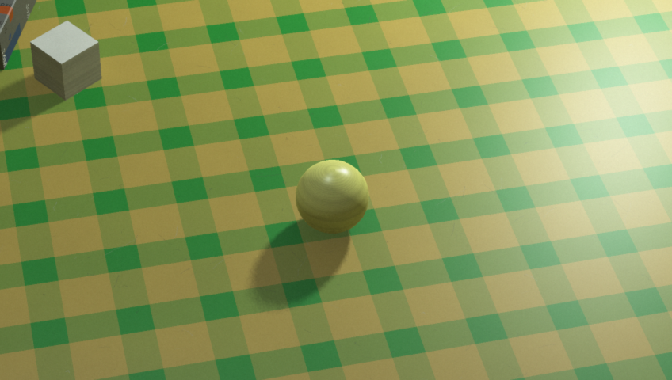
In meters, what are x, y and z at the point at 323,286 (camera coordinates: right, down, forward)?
(-0.007, 0.051, 0.899)

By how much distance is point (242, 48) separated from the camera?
3.400 ft

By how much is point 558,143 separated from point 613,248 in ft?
0.282

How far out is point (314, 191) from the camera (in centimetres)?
90.1

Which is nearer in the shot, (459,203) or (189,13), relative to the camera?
(459,203)

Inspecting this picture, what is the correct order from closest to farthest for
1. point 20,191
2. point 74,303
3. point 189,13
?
1. point 74,303
2. point 20,191
3. point 189,13

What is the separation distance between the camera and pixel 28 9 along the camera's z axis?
1.049 metres

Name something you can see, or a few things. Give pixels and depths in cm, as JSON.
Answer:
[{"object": "ball", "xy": [332, 196], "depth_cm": 89.8}]

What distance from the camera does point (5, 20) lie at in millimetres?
1005

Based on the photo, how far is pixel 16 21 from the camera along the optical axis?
3.366 ft

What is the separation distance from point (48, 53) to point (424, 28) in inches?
9.21

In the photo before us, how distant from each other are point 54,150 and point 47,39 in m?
0.072

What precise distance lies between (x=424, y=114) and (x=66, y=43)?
0.213 meters

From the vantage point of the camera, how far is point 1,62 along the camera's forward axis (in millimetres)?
1011

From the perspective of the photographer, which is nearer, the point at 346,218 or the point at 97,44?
the point at 346,218

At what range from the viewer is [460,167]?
96.7 centimetres

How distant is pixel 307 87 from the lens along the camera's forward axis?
39.86 inches

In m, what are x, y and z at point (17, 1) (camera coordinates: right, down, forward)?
(-0.192, -0.113, 1.024)
